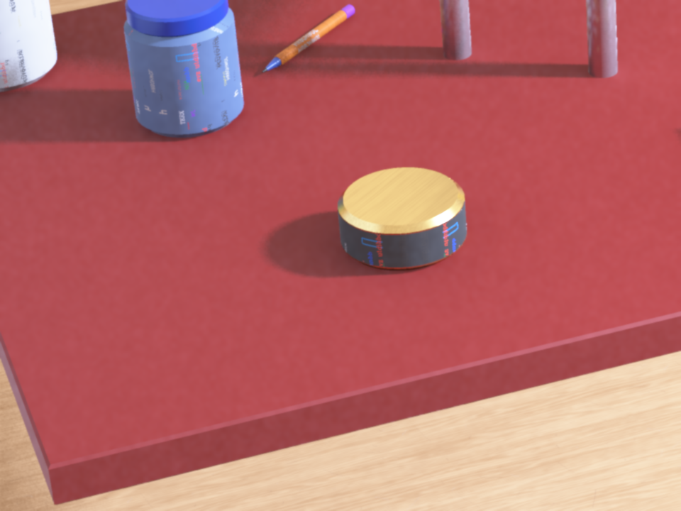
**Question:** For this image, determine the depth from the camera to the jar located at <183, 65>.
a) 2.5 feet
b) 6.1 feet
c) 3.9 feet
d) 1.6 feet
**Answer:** b

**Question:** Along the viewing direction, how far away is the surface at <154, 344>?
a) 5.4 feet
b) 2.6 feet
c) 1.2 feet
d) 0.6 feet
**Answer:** a

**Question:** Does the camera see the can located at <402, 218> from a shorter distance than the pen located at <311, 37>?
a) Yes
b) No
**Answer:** a

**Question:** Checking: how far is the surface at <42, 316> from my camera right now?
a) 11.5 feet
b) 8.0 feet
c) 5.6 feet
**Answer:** c

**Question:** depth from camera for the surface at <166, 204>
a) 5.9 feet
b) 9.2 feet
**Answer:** a

